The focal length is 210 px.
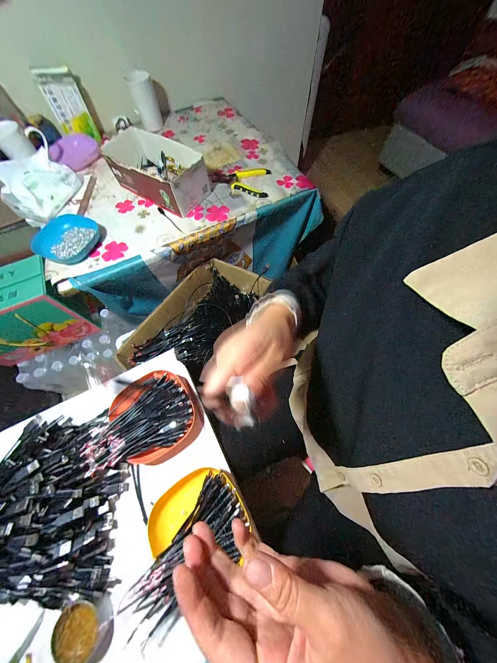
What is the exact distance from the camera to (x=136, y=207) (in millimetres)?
590

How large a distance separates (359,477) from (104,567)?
40.0 cm

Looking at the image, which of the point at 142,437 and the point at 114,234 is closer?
the point at 142,437

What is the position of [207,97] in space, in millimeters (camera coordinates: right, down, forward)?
(-146, -826, 755)

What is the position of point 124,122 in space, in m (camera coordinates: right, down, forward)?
(-0.405, -0.683, 0.700)

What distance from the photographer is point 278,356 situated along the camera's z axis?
0.639ft

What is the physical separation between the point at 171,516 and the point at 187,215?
0.65 meters

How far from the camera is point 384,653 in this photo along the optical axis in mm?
122

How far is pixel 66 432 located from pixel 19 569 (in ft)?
0.54

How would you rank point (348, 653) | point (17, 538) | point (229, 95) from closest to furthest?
point (348, 653), point (17, 538), point (229, 95)

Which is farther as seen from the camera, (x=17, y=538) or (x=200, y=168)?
(x=200, y=168)

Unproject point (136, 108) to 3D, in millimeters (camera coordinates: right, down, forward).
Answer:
(-355, -708, 680)

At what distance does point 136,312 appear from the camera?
689 millimetres

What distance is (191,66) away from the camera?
2.102 feet

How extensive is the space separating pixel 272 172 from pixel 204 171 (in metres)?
0.21

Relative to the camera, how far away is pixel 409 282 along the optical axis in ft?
0.54

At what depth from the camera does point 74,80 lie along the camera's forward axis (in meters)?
0.58

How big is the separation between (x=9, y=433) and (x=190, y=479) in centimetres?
37.8

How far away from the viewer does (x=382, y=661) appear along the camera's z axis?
120 millimetres

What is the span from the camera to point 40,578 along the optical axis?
29.5cm

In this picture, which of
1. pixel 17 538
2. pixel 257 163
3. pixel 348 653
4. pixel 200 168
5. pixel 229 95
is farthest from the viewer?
pixel 229 95

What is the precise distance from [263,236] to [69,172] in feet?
1.79

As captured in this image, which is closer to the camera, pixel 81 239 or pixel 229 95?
pixel 81 239
